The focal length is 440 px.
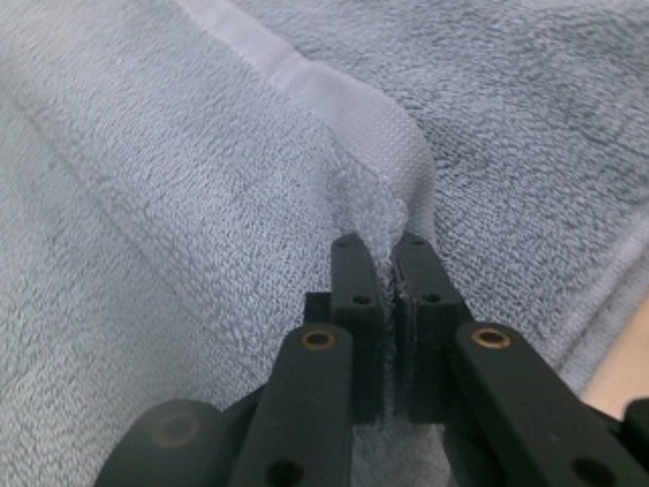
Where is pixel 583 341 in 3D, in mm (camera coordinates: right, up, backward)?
(54, -21, -91)

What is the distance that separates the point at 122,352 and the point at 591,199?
0.419ft

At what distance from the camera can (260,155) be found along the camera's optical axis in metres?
0.15

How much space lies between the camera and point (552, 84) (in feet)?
0.42

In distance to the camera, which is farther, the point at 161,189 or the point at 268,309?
the point at 161,189

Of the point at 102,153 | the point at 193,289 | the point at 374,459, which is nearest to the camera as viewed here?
the point at 374,459

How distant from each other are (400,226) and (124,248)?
0.09 m

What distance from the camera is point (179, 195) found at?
14.2 cm

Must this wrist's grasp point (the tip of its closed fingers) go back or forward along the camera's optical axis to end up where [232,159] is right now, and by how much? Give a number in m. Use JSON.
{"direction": "forward", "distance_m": 0.039}

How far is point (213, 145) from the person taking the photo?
6.18 inches

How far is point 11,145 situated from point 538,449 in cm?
22.2

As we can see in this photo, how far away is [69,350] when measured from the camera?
0.13 metres

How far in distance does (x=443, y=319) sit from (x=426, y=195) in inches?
1.99

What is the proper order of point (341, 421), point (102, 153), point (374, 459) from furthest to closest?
point (102, 153) > point (374, 459) > point (341, 421)

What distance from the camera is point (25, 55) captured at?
0.666 feet

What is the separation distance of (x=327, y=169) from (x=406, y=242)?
39mm

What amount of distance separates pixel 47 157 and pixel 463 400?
185 mm

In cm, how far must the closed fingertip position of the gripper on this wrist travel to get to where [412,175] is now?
2.6

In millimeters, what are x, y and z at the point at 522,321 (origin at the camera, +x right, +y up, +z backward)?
(44, -17, -96)

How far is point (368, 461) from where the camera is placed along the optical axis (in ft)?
0.29

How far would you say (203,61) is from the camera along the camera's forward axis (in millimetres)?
178

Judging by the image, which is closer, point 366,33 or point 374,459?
point 374,459

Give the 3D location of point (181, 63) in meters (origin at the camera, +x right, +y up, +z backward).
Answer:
(-0.058, 0.073, -0.181)

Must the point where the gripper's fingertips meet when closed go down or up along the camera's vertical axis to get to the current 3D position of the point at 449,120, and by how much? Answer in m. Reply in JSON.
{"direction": "up", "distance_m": 0.044}

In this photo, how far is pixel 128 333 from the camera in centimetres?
12.6

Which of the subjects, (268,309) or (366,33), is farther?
(366,33)

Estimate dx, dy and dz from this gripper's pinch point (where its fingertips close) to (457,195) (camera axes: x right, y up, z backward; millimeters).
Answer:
(25, 20, -9)
